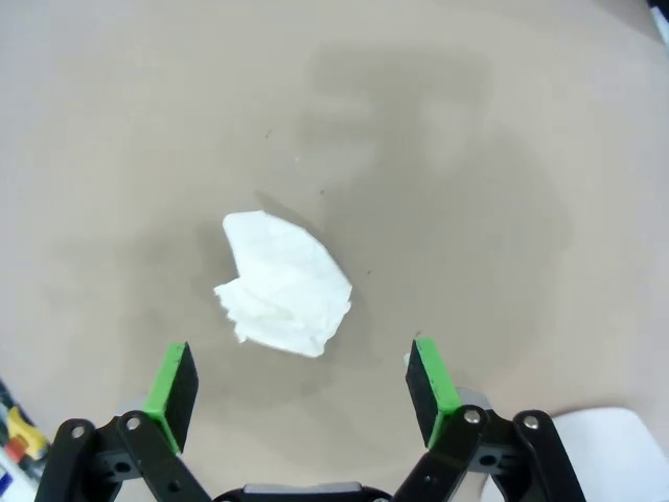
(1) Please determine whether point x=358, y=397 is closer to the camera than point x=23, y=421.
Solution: yes
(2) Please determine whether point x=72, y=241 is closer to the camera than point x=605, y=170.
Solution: no
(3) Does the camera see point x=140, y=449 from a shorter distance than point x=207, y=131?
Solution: yes
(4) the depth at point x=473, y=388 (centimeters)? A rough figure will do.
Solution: around 20 cm
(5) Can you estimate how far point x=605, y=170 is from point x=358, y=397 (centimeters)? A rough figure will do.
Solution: around 18 cm
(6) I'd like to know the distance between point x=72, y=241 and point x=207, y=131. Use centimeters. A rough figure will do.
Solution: around 12 cm
